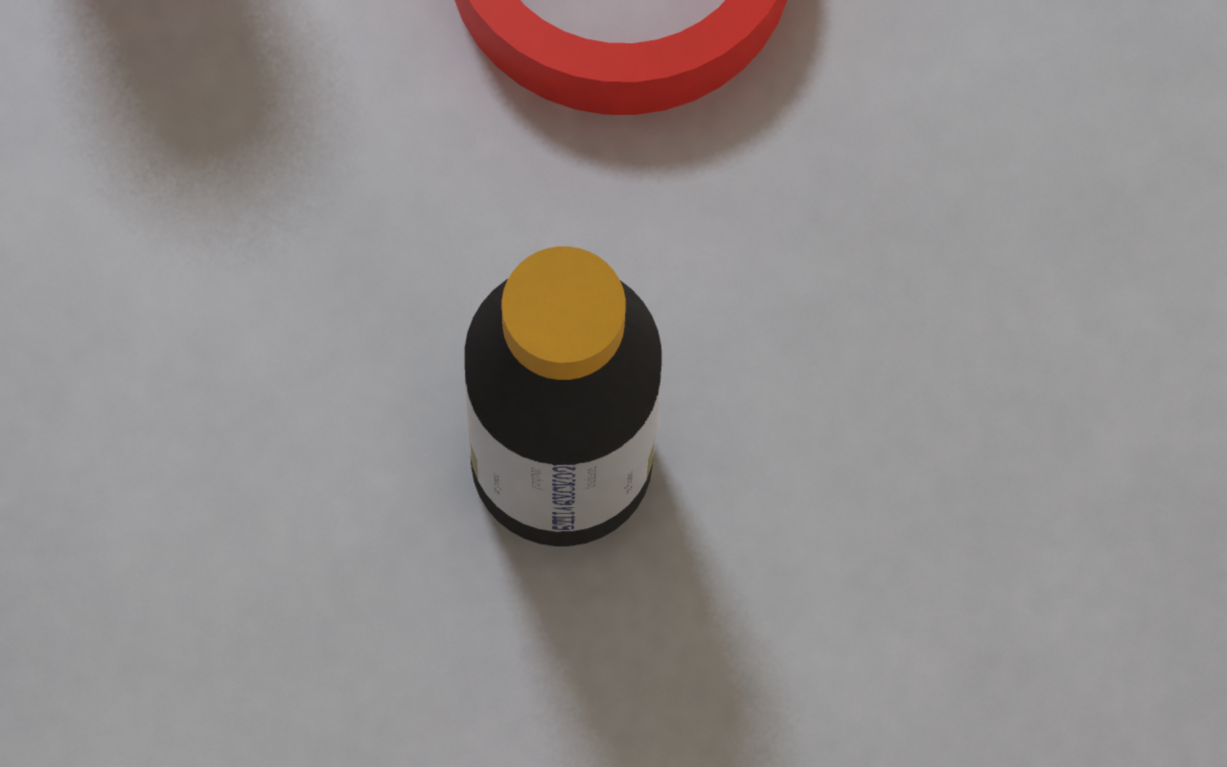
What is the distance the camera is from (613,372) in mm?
928

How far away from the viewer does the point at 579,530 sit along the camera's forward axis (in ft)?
3.317

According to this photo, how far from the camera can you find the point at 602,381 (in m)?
0.927

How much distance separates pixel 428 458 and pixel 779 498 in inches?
3.82

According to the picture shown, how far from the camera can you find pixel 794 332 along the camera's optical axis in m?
1.045

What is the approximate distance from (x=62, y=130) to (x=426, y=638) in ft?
0.591

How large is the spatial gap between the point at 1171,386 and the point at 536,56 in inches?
7.81

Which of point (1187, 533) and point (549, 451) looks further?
point (1187, 533)

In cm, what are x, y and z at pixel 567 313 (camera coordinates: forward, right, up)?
(91.1, -1.1, 1.7)

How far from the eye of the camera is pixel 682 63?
1043 millimetres

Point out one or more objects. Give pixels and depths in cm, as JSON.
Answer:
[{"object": "bottle", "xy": [562, 398], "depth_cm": 92.7}]

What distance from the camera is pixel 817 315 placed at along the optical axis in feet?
3.432

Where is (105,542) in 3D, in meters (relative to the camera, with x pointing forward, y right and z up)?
(1.022, -0.138, -0.043)

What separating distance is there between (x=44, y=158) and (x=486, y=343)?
184mm

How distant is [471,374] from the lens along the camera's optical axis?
0.944 meters

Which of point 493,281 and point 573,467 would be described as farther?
point 493,281

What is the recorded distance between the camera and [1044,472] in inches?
40.67
